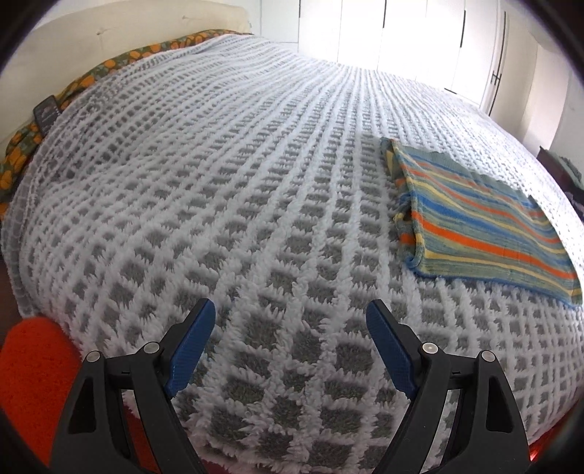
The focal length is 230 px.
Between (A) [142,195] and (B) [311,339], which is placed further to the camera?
(A) [142,195]

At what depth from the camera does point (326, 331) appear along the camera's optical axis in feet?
0.428

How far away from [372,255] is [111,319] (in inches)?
8.33

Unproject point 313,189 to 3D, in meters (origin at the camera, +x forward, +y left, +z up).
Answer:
(0.235, -0.025, 0.058)

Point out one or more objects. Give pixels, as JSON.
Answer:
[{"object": "folded striped garment", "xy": [485, 226]}]

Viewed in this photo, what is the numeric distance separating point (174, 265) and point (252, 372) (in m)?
0.096

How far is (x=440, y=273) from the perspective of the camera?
0.519ft

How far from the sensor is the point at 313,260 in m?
0.168

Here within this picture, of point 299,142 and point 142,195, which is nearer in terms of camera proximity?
point 142,195

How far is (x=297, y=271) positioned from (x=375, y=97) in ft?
2.217

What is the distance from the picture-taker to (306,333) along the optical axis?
0.129 m

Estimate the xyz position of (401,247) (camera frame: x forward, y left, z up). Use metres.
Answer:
(0.183, -0.099, -0.003)

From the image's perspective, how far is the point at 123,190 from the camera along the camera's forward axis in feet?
0.731

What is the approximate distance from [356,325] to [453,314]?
82 mm

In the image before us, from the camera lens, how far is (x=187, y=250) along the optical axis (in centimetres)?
16.5

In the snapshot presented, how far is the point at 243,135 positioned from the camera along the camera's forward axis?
32.2 centimetres

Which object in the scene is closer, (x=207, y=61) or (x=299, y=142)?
(x=299, y=142)

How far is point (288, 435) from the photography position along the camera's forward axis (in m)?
0.088
